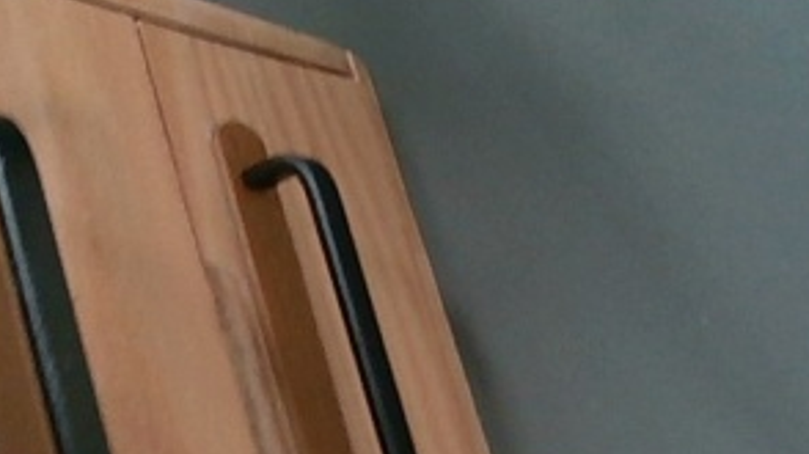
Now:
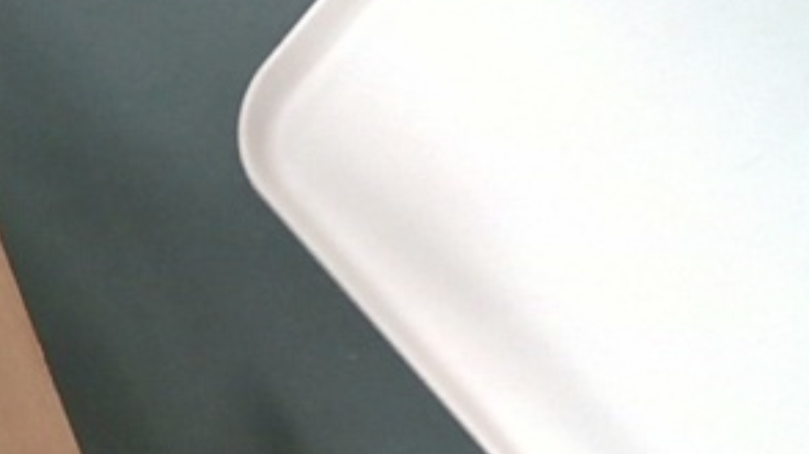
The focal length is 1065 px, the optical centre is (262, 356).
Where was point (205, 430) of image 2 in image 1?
[642, 111]
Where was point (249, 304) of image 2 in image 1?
out of view
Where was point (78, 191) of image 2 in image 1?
out of view
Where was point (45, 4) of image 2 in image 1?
out of view
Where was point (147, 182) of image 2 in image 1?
out of view
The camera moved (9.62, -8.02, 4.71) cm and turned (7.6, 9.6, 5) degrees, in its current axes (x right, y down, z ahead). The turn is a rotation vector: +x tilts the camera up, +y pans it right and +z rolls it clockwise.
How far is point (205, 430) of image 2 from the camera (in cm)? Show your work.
Match in image 1: (642, 111)
Lens distortion: small
With the camera's turn undone = (642, 111) rotated by (-7.6, -9.6, -5) degrees = (429, 241)
Shift in x = 429 − 205 = 224 px
Pixels from centre = 429 − 262 = 167 px
Depth = (focal length × move right − pixels from centre × move ahead) ÷ shift = (1065 × 9.62 − 167 × 4.71) ÷ 224 = (10245.3 − 786.57) ÷ 224 = 9458.73 ÷ 224 = 42.2 cm
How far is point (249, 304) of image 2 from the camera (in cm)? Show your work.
Match in image 1: out of view, so can't triangulate
Depth ≈ 40.7 cm
